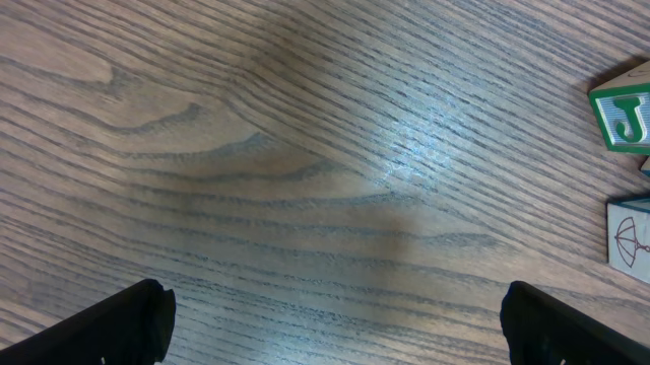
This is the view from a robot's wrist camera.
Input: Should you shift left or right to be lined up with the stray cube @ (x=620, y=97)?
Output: right
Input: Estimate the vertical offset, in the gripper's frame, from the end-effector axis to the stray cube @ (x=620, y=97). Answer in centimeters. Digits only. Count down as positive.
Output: -4.6
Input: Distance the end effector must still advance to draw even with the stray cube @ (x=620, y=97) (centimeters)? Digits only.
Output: 5.7
